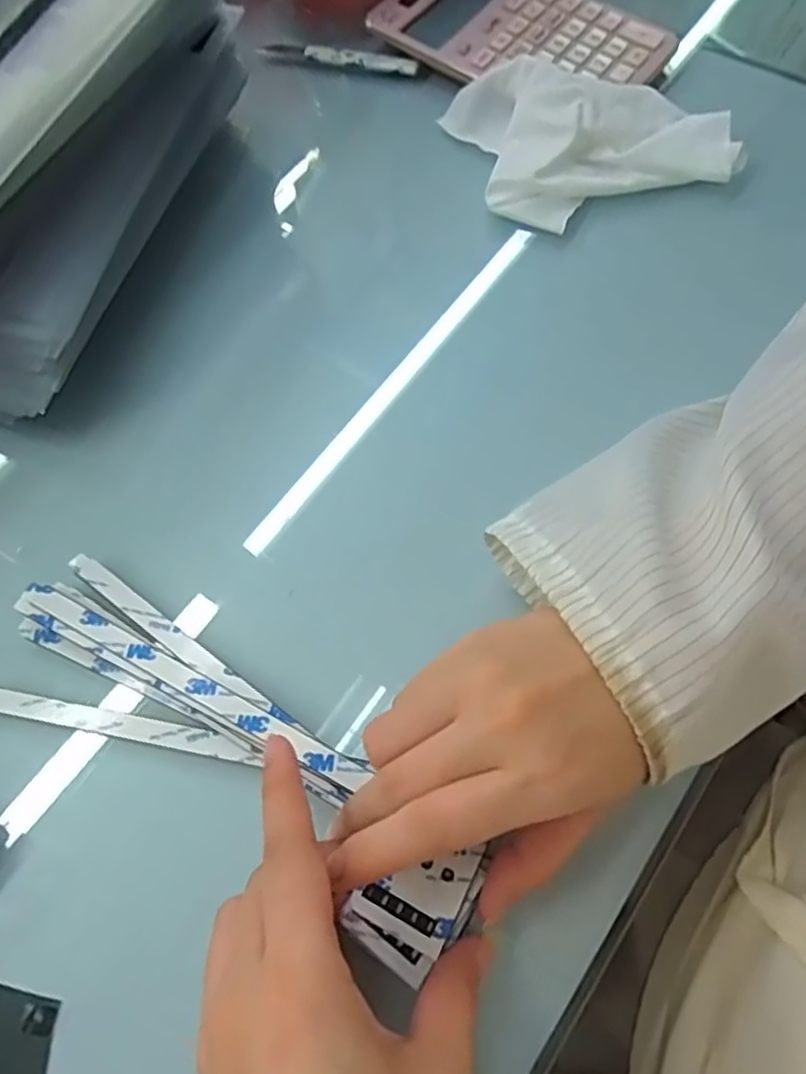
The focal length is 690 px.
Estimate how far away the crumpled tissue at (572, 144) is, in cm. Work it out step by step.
Edges: (455, 95), (740, 170)
True size parallel to the image plane ≈ 17.2 cm
Size in pixels = √((740 - 455)² + (170 - 95)²) = 295 px
Distance from the camera = focal length × true size / size in pixels = 690 × 17.2 / 295 = 40.2 cm
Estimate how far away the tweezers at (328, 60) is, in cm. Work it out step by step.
Edges: (258, 48), (419, 68)
True size parallel to the image plane ≈ 10.7 cm
Size in pixels = √((419 - 258)² + (68 - 48)²) = 162 px
Distance from the camera = focal length × true size / size in pixels = 690 × 10.7 / 162 = 45.6 cm
